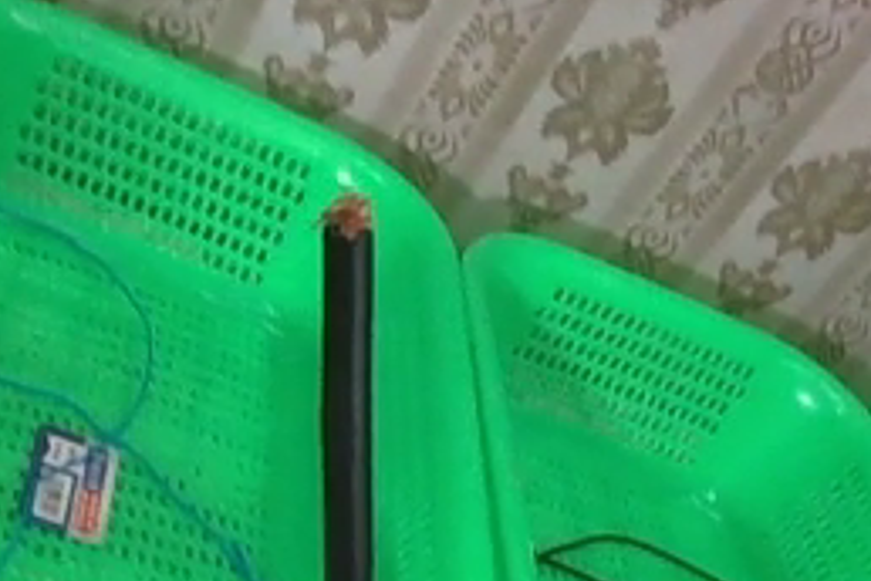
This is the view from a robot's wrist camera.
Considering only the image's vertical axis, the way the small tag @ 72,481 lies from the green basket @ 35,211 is down.
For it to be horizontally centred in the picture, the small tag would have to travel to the right.
